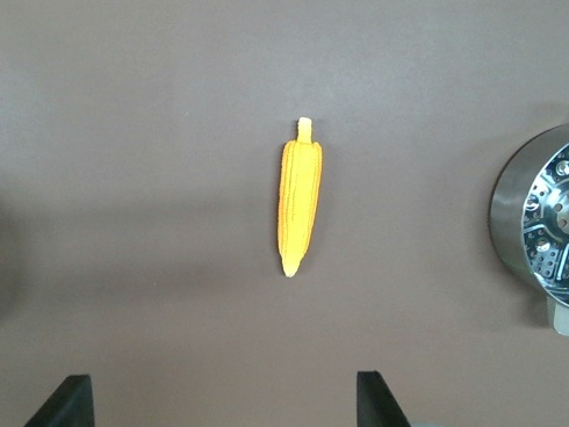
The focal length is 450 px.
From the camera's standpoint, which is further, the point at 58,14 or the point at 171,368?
the point at 171,368

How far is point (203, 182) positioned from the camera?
0.60m

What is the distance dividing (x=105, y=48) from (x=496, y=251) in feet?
1.94

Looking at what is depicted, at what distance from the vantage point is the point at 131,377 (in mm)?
651

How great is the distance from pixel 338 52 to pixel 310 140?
11.7cm

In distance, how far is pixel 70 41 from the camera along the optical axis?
1.843 ft

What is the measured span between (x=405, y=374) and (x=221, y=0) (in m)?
0.57

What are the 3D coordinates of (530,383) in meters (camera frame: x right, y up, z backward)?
(0.359, -0.250, -0.676)

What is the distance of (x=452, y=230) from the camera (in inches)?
24.76

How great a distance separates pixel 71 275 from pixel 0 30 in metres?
0.34

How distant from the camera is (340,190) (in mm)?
613

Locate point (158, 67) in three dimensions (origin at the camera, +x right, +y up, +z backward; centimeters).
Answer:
(-16.4, 18.9, -57.3)

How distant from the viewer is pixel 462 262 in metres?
0.64

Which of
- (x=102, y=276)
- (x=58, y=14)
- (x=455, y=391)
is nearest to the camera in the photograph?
(x=58, y=14)

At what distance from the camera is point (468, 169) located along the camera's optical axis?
0.61m

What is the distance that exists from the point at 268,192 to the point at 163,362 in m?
0.30

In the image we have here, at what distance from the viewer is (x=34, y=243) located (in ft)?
2.00

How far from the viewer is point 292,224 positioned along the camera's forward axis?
0.59m

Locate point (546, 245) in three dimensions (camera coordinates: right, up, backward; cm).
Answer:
(36.0, -4.4, -63.8)

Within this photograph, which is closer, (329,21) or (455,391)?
(329,21)

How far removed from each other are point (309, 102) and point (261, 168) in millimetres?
106

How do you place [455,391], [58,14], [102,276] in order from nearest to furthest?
[58,14], [102,276], [455,391]

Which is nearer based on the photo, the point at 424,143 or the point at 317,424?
the point at 424,143
